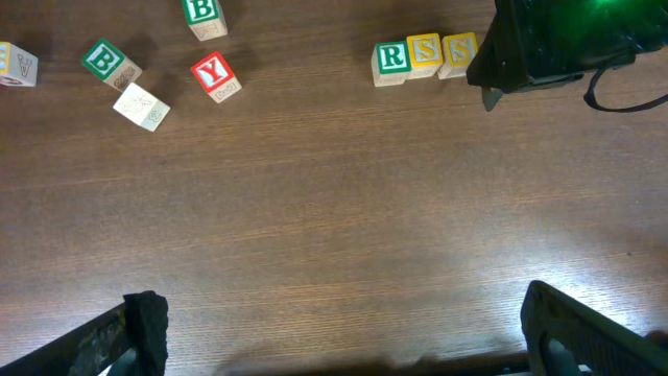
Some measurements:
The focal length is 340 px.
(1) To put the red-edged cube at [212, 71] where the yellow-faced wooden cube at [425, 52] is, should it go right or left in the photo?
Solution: right
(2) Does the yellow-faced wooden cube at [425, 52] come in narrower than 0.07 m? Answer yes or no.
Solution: Yes
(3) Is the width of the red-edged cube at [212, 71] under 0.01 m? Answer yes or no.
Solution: No
